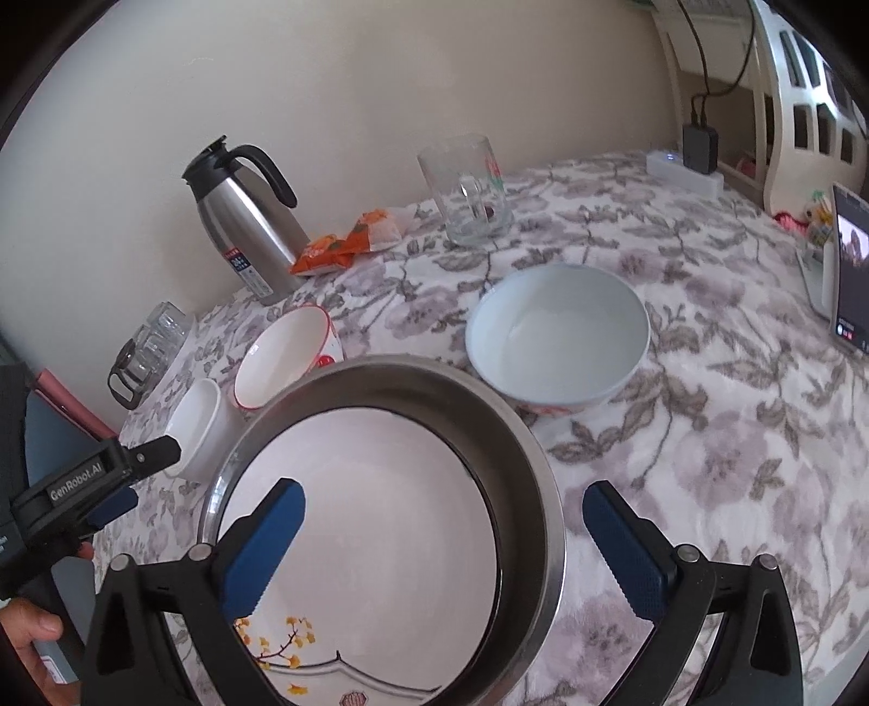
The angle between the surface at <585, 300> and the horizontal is 43°.
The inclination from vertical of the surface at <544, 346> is 78°.
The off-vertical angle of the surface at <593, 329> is 65°.
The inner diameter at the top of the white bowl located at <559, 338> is 107 millimeters.
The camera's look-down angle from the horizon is 45°.
